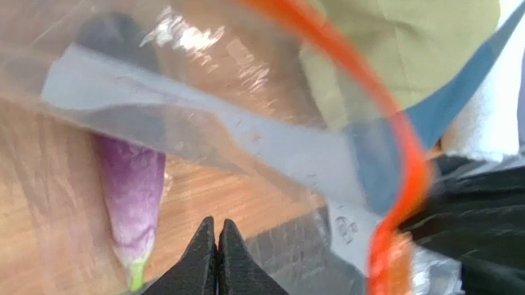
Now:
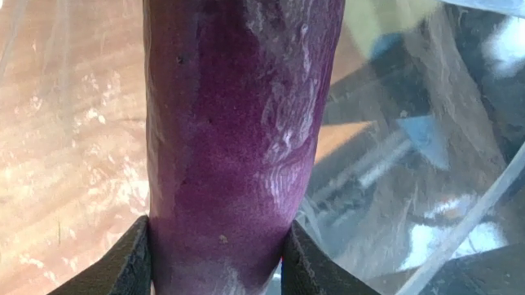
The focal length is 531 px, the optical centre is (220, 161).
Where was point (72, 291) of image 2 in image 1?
on the gripper
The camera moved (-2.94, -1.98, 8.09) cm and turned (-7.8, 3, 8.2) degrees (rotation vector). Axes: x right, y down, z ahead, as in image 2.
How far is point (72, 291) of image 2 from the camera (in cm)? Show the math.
Match in image 1: it moves with the camera, so can't triangulate
Depth by eye ≈ 9.2 cm
